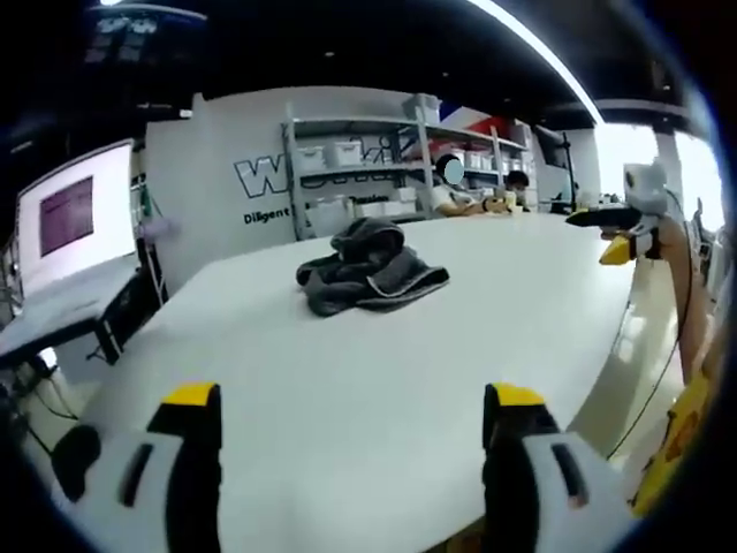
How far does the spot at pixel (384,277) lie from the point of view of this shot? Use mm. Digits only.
383
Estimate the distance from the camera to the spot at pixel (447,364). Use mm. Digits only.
216
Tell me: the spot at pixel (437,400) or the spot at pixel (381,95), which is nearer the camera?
spot at pixel (437,400)
